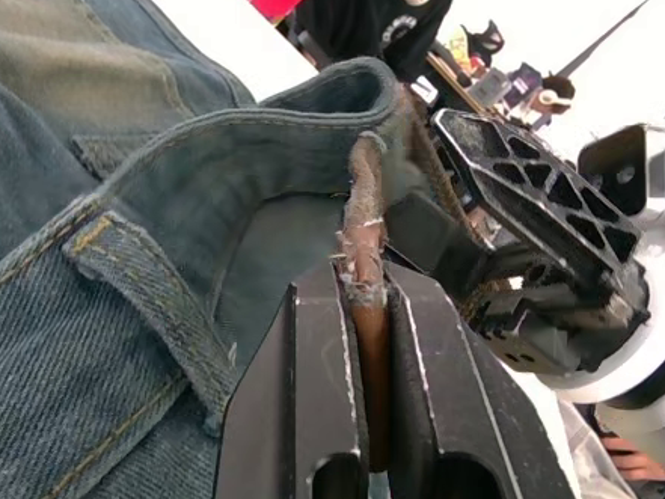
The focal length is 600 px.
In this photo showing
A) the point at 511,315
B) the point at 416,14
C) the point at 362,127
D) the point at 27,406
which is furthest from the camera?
the point at 416,14

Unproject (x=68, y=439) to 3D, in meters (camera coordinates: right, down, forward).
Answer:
(-0.050, 0.036, 0.112)

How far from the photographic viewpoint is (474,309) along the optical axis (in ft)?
0.728

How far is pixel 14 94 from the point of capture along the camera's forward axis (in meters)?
0.182

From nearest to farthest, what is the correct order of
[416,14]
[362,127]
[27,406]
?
1. [27,406]
2. [362,127]
3. [416,14]

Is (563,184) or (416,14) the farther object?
(416,14)

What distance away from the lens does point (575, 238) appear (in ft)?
0.562

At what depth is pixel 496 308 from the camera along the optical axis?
0.215 m

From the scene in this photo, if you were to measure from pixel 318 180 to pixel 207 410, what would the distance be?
0.252 feet

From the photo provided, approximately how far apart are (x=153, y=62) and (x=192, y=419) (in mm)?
218

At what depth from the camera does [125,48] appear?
289mm

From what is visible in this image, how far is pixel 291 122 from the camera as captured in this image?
0.537 feet

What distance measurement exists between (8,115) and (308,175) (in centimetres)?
9.0

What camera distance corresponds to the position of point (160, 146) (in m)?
0.157

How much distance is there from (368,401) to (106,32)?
0.276 meters

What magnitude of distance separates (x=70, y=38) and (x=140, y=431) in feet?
0.672

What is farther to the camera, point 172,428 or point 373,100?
point 373,100

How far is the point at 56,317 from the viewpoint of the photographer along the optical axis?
12.5cm

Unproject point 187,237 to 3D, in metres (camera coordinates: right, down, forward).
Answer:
(-0.043, -0.004, 0.176)

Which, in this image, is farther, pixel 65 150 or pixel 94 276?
pixel 65 150

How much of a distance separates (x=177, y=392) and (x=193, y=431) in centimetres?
1.0

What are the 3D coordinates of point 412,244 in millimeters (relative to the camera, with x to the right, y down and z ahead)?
(26, -2, 197)

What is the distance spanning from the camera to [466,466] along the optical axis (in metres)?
0.061
